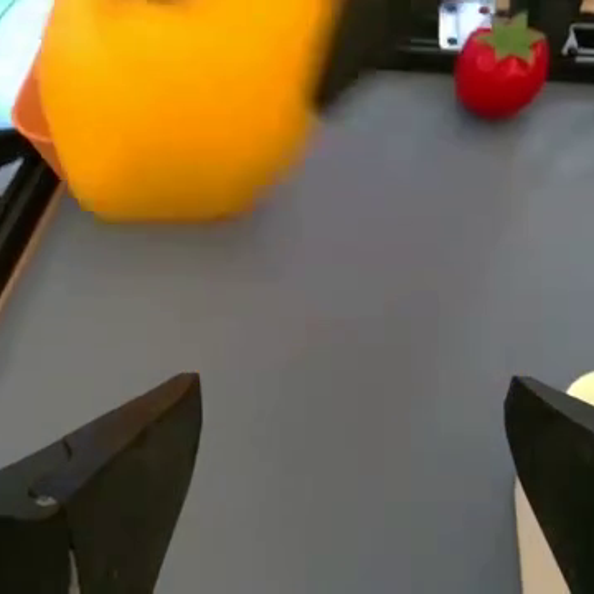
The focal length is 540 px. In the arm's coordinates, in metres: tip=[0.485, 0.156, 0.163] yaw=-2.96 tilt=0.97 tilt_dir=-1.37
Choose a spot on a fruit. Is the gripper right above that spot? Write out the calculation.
Fruit: pixel (500, 63)
Going straight down, the gripper lands at: (344, 555)
Error right in the image ≈ 0.125 m
Error up in the image ≈ 0.316 m
Image right, in the arm's axes = (cos(yaw), sin(yaw)) = (cos(-2.96), sin(-2.96)) = (-0.984, -0.181)
Image up, in the arm's axes = (-sin(yaw), cos(yaw)) = (0.181, -0.984)
Move = error right * image right + error up * image up = 0.125 * (-0.984, -0.181) + 0.316 * (0.181, -0.984) = (-0.066, -0.334) m
Target = tip + move = (0.485, 0.156) + (-0.066, -0.334) = (0.419, -0.178) m
Distance to move = sqrt((-0.066)^2 + (-0.334)^2) = 0.340 m
Lined up (within 0.02 m)? 0.340 >= 0.02, so no
